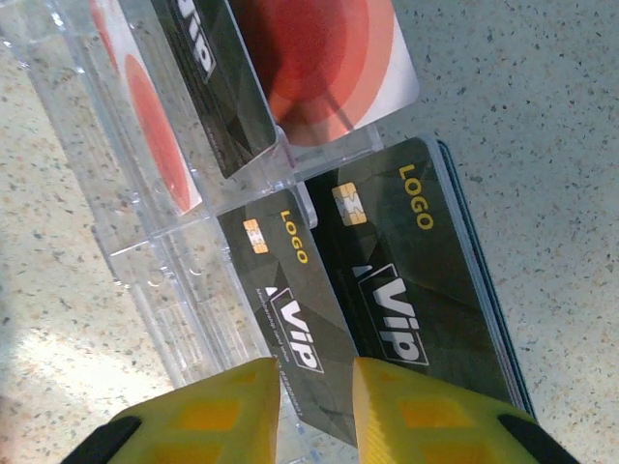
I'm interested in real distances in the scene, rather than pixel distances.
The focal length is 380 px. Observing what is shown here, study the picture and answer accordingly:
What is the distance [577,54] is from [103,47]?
0.797 ft

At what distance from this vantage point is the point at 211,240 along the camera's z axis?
184 millimetres

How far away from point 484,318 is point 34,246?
0.188 m

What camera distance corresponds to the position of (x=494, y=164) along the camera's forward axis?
0.203 m

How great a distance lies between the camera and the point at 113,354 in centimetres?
18.1

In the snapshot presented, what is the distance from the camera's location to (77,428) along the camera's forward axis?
18.2 centimetres

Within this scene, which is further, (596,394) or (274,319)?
(596,394)

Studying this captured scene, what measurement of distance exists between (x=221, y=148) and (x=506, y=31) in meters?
0.174

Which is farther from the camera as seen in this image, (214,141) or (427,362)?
(214,141)

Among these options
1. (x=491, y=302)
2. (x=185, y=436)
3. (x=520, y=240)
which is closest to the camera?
(x=185, y=436)

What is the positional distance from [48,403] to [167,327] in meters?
0.066

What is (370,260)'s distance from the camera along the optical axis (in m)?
0.101

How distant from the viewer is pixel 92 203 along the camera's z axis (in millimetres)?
174

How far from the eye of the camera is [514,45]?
0.199 metres

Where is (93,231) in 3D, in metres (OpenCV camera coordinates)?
(-0.102, -0.002, 0.176)

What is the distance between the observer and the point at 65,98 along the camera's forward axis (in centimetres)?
16.9

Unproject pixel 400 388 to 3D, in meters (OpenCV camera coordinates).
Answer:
(0.018, 0.030, 0.073)
